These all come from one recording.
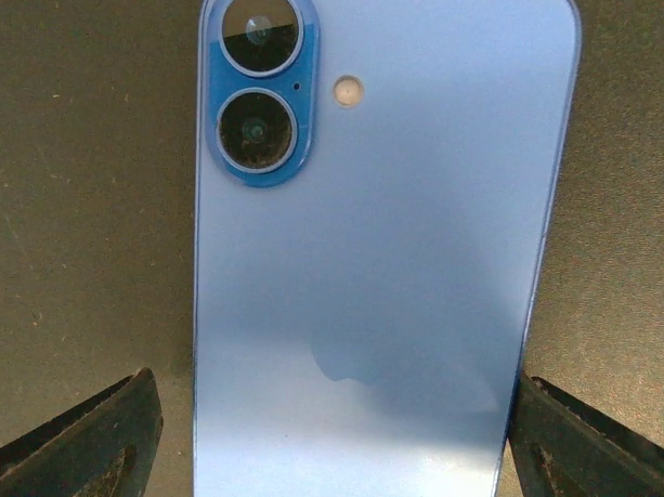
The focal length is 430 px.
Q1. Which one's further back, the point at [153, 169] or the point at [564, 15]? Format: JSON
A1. {"estimate": "point at [153, 169]"}

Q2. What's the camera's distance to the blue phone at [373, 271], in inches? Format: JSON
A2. {"estimate_in": 3.4}

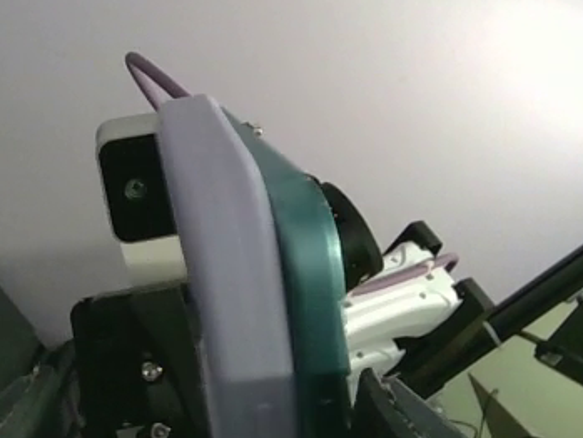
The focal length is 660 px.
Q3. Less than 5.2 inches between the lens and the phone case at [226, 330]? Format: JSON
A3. {"estimate": true}

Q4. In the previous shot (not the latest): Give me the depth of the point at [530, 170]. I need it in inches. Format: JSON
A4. {"estimate_in": 3.2}

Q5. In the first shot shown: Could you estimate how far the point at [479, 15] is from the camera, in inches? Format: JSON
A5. {"estimate_in": 3.0}

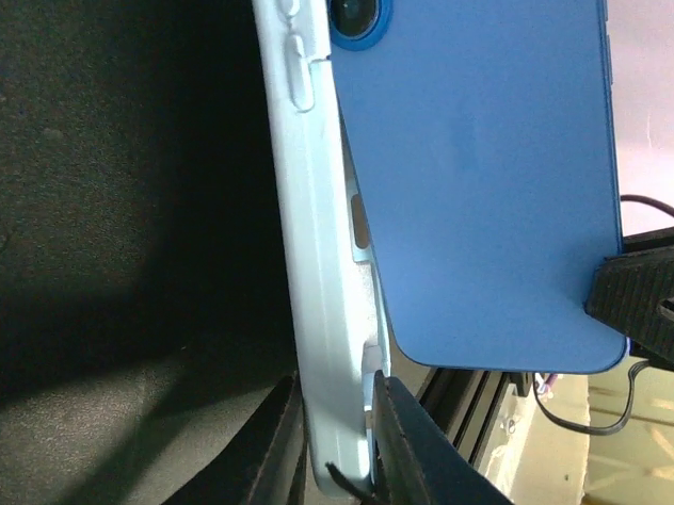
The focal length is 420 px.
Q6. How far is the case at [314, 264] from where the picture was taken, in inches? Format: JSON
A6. {"estimate_in": 3.2}

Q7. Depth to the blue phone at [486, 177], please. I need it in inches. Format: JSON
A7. {"estimate_in": 4.4}

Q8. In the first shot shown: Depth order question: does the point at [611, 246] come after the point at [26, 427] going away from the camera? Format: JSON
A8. {"estimate": false}

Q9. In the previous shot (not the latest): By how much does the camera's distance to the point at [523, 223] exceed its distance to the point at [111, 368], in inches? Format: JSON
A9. {"estimate_in": 23.3}

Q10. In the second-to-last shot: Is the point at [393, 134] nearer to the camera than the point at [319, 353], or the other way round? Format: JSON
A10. {"estimate": "point at [319, 353]"}

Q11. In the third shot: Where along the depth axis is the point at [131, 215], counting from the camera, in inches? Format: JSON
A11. {"estimate_in": 3.4}

